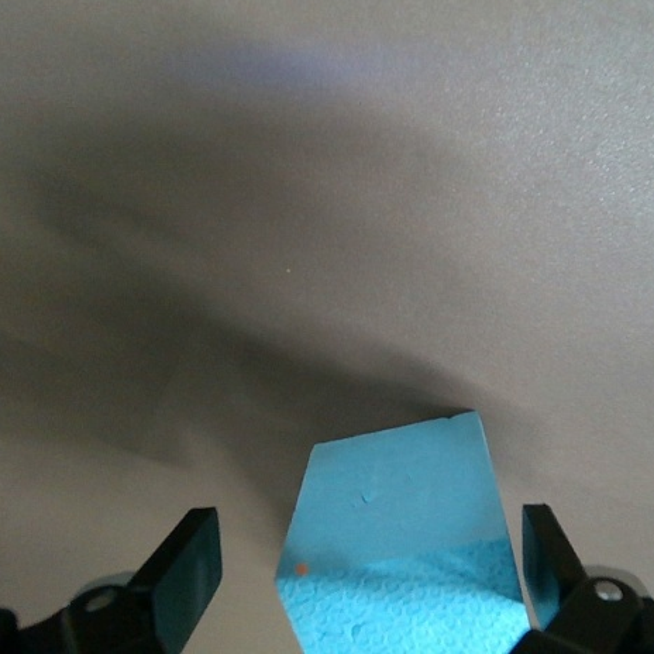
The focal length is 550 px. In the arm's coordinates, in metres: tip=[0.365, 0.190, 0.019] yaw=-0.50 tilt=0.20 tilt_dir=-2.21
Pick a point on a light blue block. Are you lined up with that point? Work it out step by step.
Light blue block: at (402, 534)
Where the gripper would land: (372, 516)
Gap right in the image ~ 0.010 m
Gap up in the image ~ 0.019 m (measured in the arm's xy plane; from this camera angle, the point appears below the landing spot)
Image right, in the arm's axes = (cos(yaw), sin(yaw)) = (cos(-0.50), sin(-0.50)) = (0.878, -0.479)
Image up, in the arm's axes = (-sin(yaw), cos(yaw)) = (0.479, 0.878)
Move = gap right * image right + gap up * image up = 0.010 * (0.878, -0.479) + 0.019 * (0.479, 0.878) = (0.018, 0.012) m
New position = tip + move = (0.365, 0.190) + (0.018, 0.012) = (0.383, 0.202) m
Distance to move = sqrt(0.018**2 + 0.012**2) = 0.022 m
Lined up (within 0.02 m)? 0.022 >= 0.02, so no
